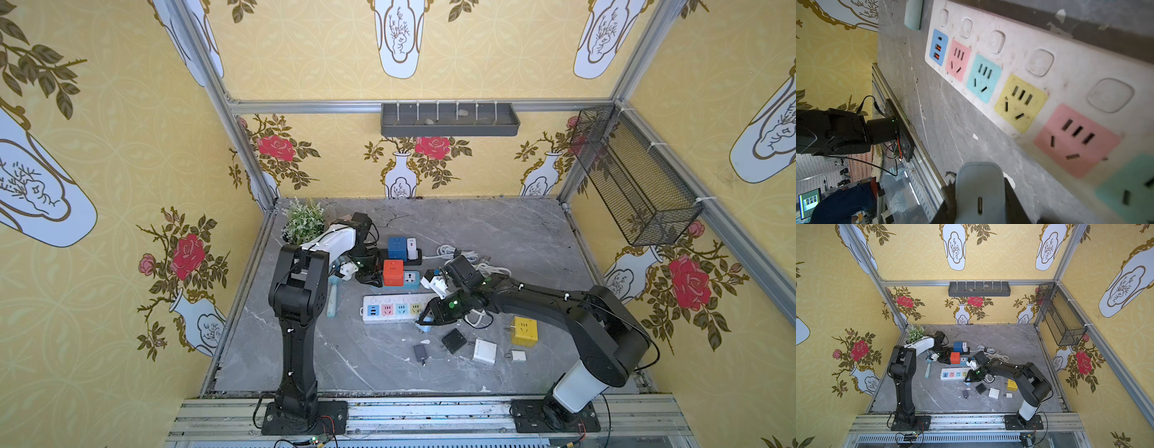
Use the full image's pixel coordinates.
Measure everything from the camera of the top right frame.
right of the claw: the white power strip at (x=1019, y=63)?
Yes.

How far is the white power strip at (x=1019, y=63) displaced vertically from the end effector's aim, in the end effector frame in millimetres? Digits only. Count down as positive.
-76

If I'm looking through this camera, how far away is the white power strip at (x=1019, y=63) in millimetres? Digits only.
96

